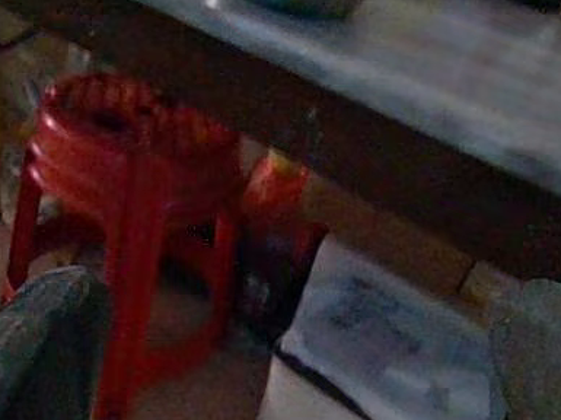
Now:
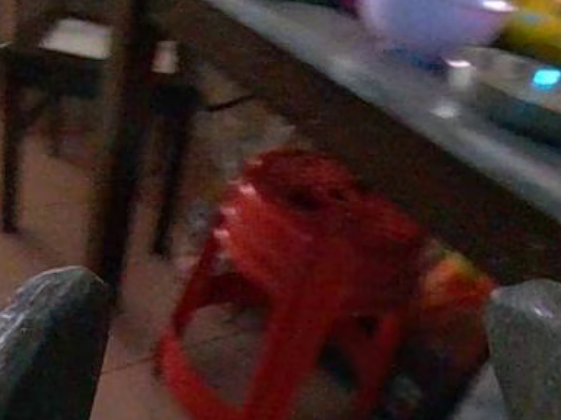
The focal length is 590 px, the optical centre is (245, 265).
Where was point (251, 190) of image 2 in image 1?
[52, 121]
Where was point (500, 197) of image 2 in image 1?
[271, 74]
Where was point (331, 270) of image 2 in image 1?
[151, 186]
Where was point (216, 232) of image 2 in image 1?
[30, 174]
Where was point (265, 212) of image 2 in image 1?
[72, 141]
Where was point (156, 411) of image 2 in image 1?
hidden
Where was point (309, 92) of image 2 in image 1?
[77, 2]
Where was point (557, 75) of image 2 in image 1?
out of view
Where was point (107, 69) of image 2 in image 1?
out of view
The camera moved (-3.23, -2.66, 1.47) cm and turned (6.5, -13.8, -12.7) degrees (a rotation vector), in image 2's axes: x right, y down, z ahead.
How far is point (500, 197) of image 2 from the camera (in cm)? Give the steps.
Match in image 1: (271, 74)
Lens distortion: small
With the camera's turn undone = (271, 74) rotated by (-6.5, 13.8, 12.7) degrees = (449, 164)
Parallax in x = 449 - 500 = -51 px
Pixels from centre = 449 - 245 = 204 px
Depth = (focal length * move right - pixels from centre * move ahead) / parallax = (590 * (-3.23) - 204 * 1.47) / (-51) = (-1905.7 - 299.88) / (-51) = -2205.58 / (-51) = 43.2 cm
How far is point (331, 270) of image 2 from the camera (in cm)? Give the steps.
Match in image 1: (151, 186)
Lens distortion: small
With the camera's turn undone = (151, 186) rotated by (-6.5, 13.8, 12.7) degrees = (305, 251)
Parallax in x = 305 - 331 = -26 px
Pixels from centre = 305 - 245 = 60 px
Depth = (focal length * move right - pixels from centre * move ahead) / parallax = (590 * (-3.23) - 60 * 1.47) / (-26) = (-1905.7 - 88.2) / (-26) = -1993.9 / (-26) = 76.7 cm
